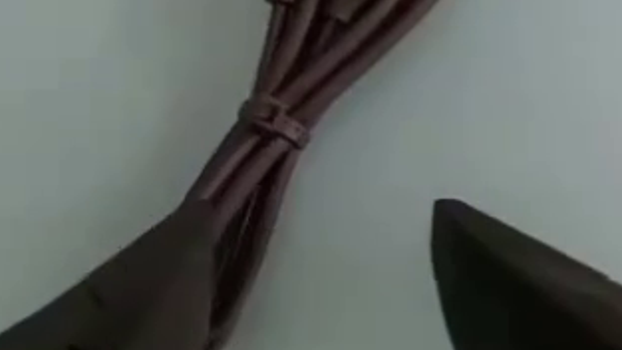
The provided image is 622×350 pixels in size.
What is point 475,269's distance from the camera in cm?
9.2

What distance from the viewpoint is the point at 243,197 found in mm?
119

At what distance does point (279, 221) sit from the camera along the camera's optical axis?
0.130 metres

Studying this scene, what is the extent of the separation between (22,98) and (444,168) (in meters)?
0.090

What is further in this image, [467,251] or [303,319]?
[303,319]

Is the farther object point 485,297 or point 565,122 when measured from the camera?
point 565,122

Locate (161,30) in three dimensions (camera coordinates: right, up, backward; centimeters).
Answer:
(-3.3, 3.2, -13.8)

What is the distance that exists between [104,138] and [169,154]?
1.5cm

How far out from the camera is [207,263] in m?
0.093

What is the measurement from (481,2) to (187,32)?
0.064m

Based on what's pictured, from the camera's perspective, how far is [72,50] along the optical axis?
13.7 cm

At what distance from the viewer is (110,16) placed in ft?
0.455

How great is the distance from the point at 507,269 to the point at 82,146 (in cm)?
9.0

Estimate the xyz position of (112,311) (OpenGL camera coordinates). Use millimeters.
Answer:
(-21, -14, -67)

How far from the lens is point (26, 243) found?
12.8 cm

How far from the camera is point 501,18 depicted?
0.454ft
